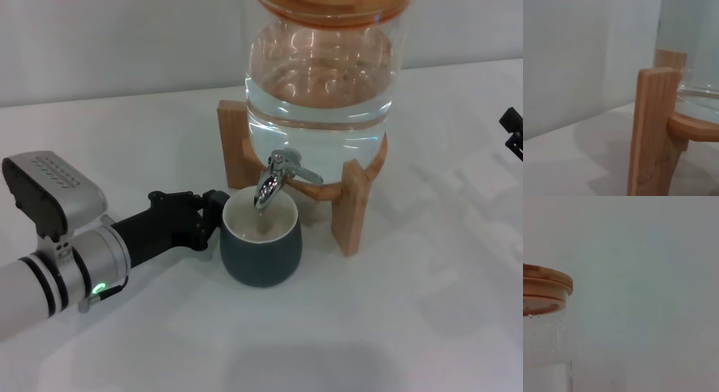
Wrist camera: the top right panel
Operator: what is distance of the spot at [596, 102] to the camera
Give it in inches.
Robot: 18.3 inches
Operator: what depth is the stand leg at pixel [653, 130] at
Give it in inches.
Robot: 8.3 inches
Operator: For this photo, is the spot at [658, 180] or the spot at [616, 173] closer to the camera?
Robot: the spot at [658, 180]
